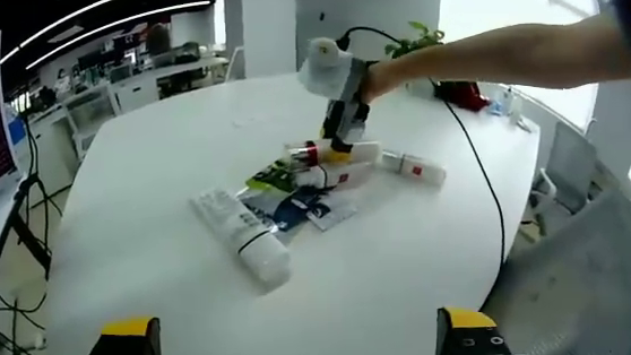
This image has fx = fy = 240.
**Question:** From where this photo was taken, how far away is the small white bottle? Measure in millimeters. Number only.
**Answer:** 366

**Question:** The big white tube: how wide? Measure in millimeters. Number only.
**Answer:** 48

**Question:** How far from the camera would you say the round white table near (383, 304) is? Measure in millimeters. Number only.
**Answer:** 210

